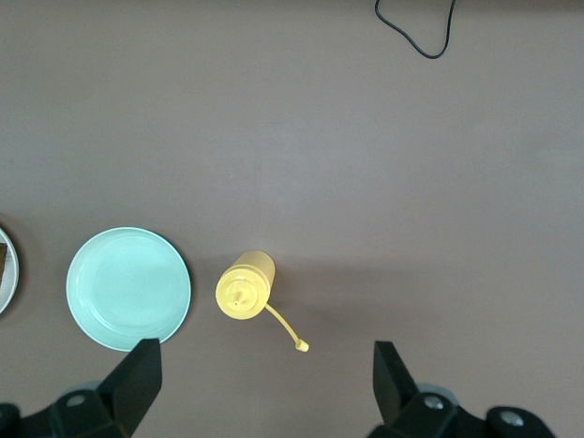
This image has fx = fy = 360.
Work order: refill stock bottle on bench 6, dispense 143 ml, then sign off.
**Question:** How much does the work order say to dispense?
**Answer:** 143 ml

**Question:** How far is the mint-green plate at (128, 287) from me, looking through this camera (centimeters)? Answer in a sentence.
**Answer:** The distance between the camera and the mint-green plate at (128, 287) comes out to 58.8cm.

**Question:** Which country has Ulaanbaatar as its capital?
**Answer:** Ulaanbaatar is the capital of Mongolia.

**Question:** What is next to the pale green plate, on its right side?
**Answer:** A yellow squeeze bottle with a bent spout is to the right of the plate.

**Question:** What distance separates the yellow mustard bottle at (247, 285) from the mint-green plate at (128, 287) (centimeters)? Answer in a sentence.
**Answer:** The distance separating the yellow mustard bottle at (247, 285) and the mint-green plate at (128, 287) is roughly 27.2cm.

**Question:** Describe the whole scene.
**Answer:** A plain grey surface holds a pale mint-green plate and a yellow bottle with a long bent spout. Part of a white round item with something brown in it shows at the left edge, and a dark cable hangs into view at the top. Two black gripper fingers reach in from the bottom.

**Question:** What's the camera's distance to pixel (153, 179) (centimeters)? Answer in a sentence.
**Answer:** Relative to the camera, pixel (153, 179) sits at a depth of 58.9cm.

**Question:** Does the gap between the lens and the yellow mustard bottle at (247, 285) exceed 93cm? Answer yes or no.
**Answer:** no

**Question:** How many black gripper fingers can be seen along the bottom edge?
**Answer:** Two

